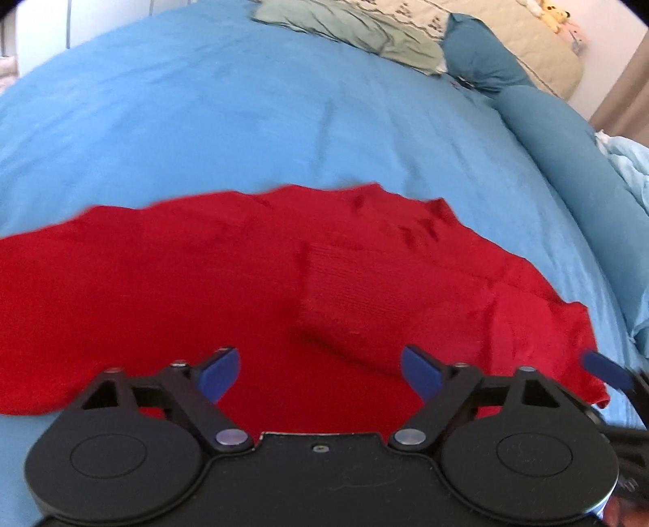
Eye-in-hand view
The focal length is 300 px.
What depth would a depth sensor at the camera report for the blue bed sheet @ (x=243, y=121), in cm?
29.8
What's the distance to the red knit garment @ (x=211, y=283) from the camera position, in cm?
18.2
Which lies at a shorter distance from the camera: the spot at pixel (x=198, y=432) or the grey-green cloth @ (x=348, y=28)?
spot at pixel (x=198, y=432)
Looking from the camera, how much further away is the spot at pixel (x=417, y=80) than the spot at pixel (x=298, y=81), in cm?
25.3
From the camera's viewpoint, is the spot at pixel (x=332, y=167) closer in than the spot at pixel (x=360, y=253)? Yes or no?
No
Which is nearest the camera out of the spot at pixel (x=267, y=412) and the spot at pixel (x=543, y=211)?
spot at pixel (x=267, y=412)
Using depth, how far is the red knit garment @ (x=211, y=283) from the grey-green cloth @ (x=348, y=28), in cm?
91.7
